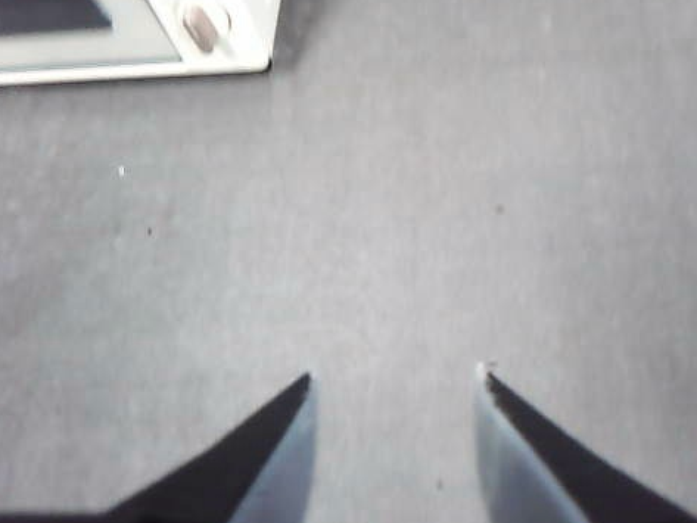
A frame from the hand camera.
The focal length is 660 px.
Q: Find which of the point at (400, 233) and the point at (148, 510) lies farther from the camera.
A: point at (400, 233)
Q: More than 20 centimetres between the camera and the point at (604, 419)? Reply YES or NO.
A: YES
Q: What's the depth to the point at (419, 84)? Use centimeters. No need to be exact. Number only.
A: 50
